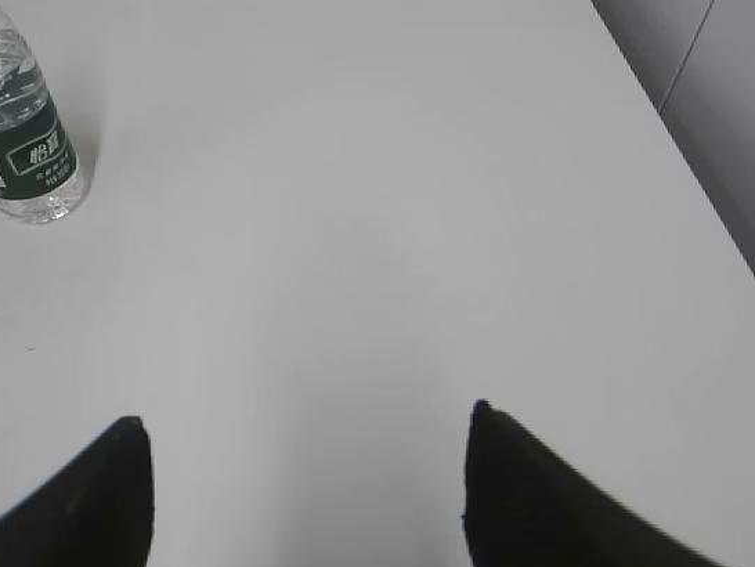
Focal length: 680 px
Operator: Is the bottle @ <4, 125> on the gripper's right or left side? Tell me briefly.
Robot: Measured against the claw, the bottle @ <4, 125> lies left.
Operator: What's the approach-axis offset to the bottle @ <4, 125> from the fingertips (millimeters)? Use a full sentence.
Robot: In the pointing direction, the distance still to close between the jaws and the bottle @ <4, 125> is 294 millimeters.
